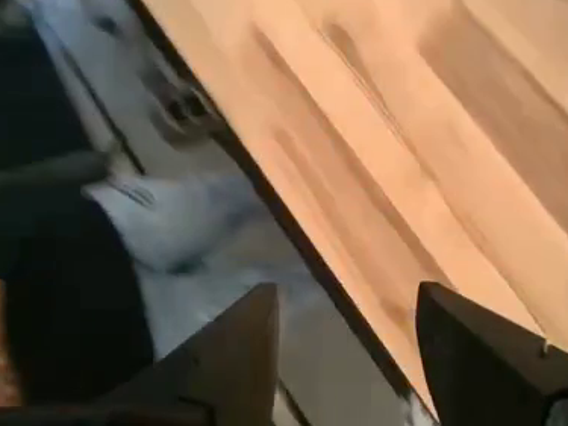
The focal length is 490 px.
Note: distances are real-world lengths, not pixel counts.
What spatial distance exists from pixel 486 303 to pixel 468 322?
27.4 centimetres

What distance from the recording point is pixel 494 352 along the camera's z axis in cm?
7.0

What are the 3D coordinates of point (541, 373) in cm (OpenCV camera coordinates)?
(3.4, 2.1, 6.3)

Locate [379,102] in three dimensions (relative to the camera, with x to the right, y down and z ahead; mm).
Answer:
(67, -77, 342)

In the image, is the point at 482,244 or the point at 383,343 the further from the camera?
the point at 383,343

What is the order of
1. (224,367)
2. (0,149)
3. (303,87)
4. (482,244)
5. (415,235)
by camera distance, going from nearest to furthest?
(224,367) < (482,244) < (415,235) < (303,87) < (0,149)

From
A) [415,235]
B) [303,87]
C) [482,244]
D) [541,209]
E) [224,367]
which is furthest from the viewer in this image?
[303,87]

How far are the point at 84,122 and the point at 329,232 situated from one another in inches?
94.33

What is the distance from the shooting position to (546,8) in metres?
0.253

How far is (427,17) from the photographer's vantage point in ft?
0.984

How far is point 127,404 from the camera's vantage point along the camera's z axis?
0.189 ft

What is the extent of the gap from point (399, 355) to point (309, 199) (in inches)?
5.88

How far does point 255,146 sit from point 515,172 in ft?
0.755

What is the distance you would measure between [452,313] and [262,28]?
35.6cm

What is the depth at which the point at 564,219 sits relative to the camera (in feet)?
0.911

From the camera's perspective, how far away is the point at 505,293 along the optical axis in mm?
317

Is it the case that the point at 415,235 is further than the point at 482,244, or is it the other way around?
the point at 415,235

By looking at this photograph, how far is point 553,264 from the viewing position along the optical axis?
28.9 cm

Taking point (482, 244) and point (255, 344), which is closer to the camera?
point (255, 344)

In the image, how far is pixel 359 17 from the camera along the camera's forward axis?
0.334m

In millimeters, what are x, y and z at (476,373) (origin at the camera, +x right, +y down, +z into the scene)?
(30, 25, 75)

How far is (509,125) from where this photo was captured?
285 mm

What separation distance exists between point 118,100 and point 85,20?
1.278 feet
